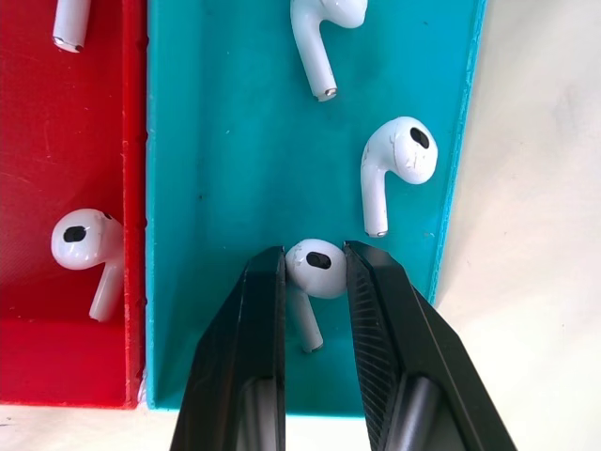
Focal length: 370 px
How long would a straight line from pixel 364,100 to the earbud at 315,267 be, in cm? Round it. Approx. 5 centimeters
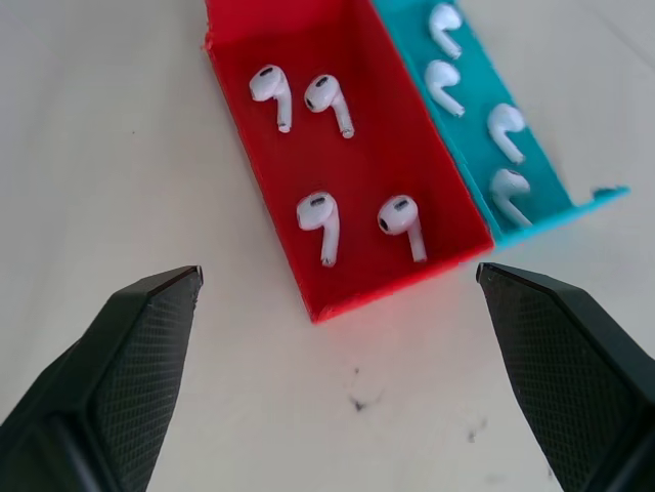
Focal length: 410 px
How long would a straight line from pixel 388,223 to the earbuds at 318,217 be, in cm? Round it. Approx. 4 centimeters
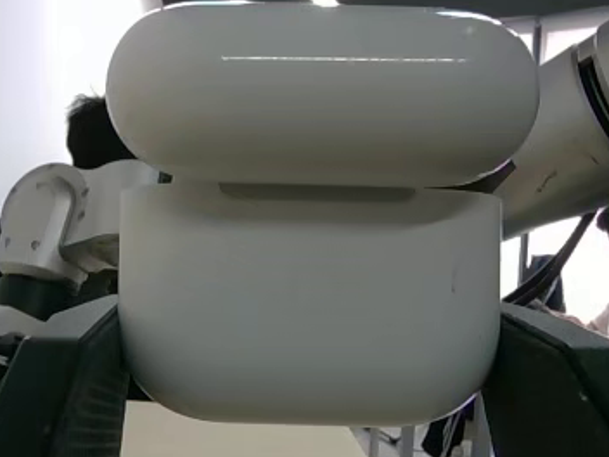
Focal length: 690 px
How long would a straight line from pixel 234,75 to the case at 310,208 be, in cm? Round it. Approx. 2 centimeters
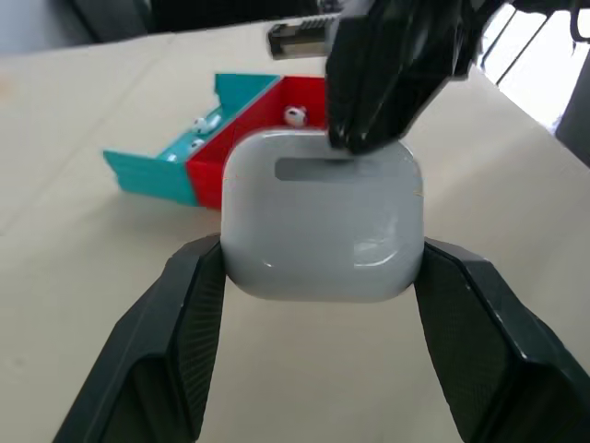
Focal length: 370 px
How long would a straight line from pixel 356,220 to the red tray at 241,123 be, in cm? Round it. Approx. 27 centimeters
